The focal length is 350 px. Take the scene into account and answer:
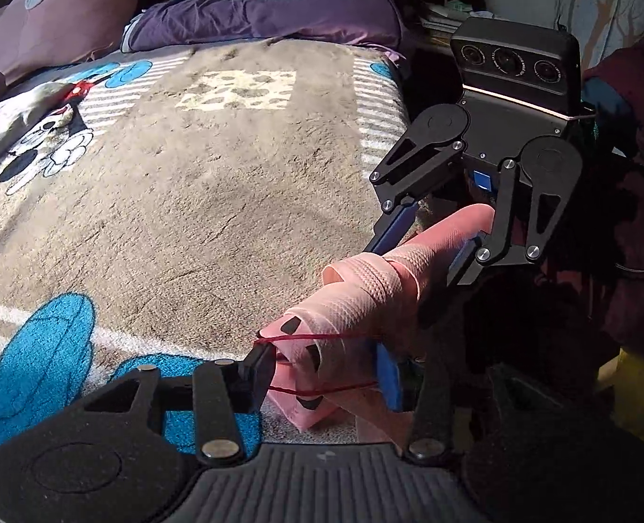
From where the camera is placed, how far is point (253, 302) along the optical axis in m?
0.201

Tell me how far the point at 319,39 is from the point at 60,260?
0.582m

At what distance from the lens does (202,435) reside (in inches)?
2.51

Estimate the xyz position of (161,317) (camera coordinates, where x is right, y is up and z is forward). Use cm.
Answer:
(-9.3, -3.2, 18.8)

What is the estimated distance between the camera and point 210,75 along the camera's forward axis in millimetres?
435

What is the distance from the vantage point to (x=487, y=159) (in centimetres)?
19.7

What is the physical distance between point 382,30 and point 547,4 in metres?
0.748

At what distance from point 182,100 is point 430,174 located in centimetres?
32.4

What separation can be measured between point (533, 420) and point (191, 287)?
19.0 centimetres

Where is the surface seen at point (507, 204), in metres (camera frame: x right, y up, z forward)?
(0.103, 0.031, 0.175)

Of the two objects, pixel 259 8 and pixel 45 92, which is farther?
pixel 259 8

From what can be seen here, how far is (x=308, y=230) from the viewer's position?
24.3 centimetres

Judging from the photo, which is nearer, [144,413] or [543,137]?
[144,413]

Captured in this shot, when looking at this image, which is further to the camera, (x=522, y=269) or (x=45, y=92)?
(x=45, y=92)

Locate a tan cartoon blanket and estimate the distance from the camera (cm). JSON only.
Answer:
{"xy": [215, 192], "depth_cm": 26.2}

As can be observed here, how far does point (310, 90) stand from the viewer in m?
0.397

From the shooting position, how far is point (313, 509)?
4.3 cm

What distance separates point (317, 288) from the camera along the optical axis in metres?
0.211

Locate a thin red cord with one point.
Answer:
(316, 337)
